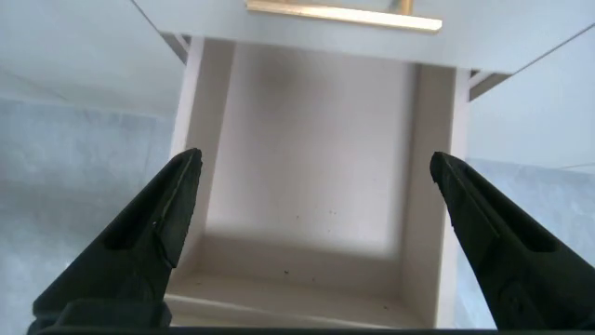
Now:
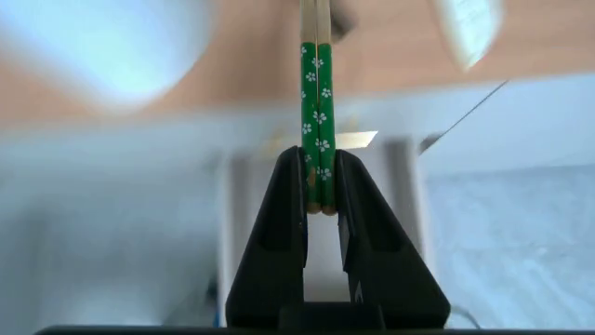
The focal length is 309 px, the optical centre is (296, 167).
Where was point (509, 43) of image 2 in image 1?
out of view
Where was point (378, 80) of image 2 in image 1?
out of view
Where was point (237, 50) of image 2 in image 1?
out of view
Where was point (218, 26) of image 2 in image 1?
out of view
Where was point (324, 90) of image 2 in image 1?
out of view
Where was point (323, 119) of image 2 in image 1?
moved
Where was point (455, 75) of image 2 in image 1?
out of view
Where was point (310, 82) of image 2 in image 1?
moved
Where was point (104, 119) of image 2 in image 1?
out of view
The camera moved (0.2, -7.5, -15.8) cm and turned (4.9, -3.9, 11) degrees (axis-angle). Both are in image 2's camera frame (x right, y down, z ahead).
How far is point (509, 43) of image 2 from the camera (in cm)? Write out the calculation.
Same point in image 1: out of view, so can't triangulate
Depth by eye ~ 27.0 cm
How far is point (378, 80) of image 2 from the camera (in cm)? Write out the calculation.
Same point in image 1: out of view, so can't triangulate
Depth by eye ~ 27.7 cm
